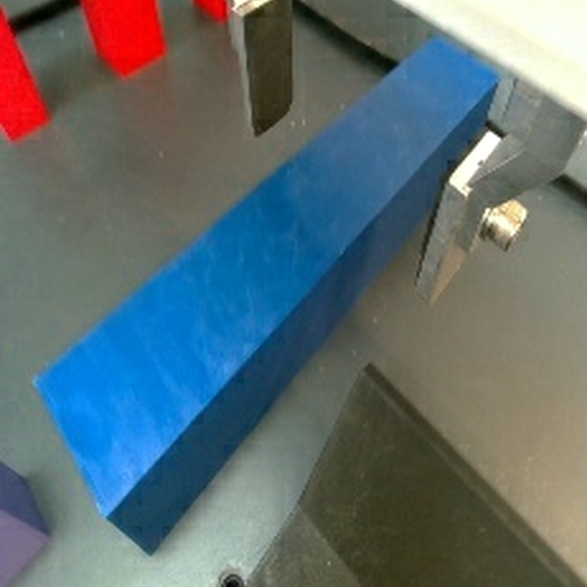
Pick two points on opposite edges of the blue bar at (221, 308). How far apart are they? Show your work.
Real size ≈ 19.2 cm
Endpoints: (86, 476), (439, 42)
Apparent size = √((439 − 86)² + (476 − 42)²) = 559 px
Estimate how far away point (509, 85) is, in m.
0.212
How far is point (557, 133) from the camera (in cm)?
8.9
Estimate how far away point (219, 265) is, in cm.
12.4
